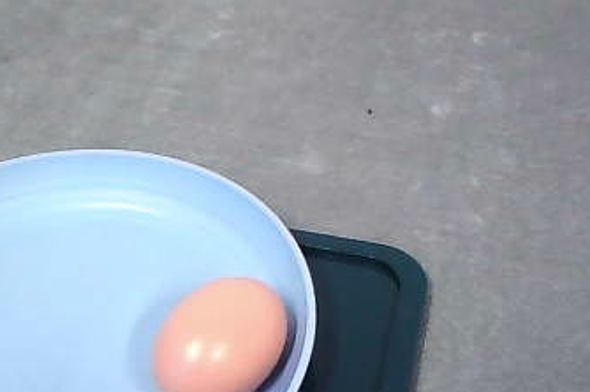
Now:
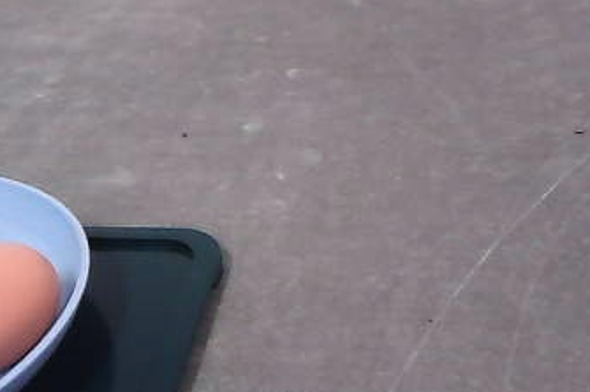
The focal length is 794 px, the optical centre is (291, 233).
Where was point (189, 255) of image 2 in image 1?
[394, 280]
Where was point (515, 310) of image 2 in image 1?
out of view
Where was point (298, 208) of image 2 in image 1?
[497, 228]
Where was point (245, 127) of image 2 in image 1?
[433, 109]
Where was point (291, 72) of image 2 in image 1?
[477, 37]
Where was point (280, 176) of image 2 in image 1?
[476, 182]
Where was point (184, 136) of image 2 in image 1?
[369, 113]
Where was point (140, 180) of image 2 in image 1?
[330, 166]
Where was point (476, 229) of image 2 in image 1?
out of view
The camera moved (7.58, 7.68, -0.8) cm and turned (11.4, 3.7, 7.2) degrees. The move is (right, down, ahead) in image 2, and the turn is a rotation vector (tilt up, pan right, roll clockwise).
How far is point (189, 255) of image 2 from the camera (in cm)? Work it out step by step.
Same point in image 1: (394, 280)
Lens distortion: small
With the camera's turn undone = (394, 280) rotated by (-11.4, -3.7, -7.2) degrees = (360, 431)
Parallax in y = 431 − 255 = 176 px
Pixels from centre = 431 − 233 = 198 px
Depth = (focal length × move down − pixels from centre × move ahead) ÷ parallax = (794 × 7.68 − 198 × (-0.8)) ÷ 176 = (6097.92 − (-158.4)) ÷ 176 = 6256.32 ÷ 176 = 35.5 cm
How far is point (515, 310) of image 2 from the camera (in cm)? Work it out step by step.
Same point in image 1: out of view, so can't triangulate
Depth by eye ≈ 32.4 cm
